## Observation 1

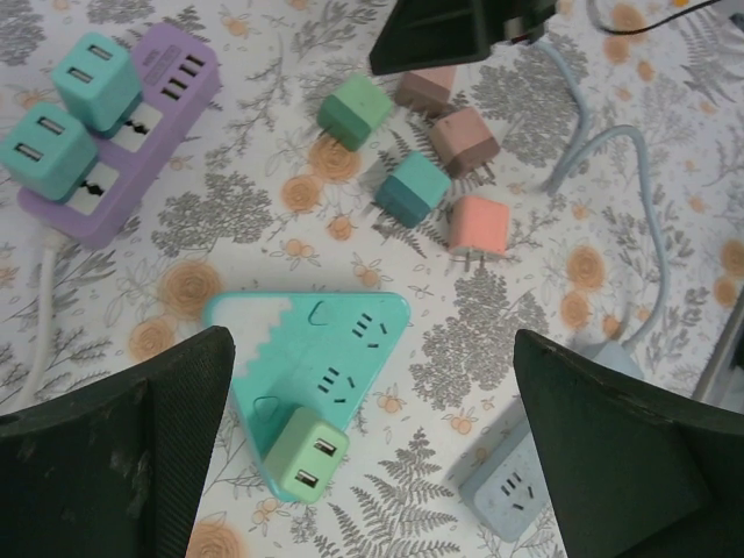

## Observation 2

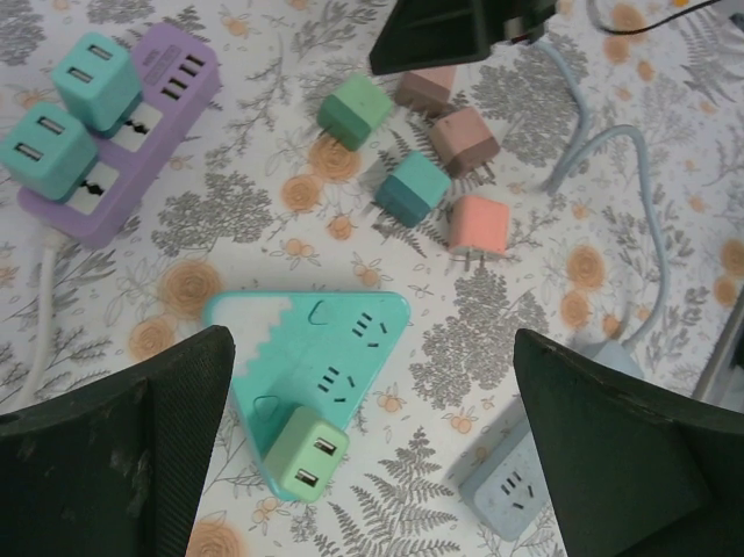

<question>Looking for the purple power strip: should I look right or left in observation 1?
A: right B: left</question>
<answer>B: left</answer>
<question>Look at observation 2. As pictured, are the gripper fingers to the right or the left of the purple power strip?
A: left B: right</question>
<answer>B: right</answer>
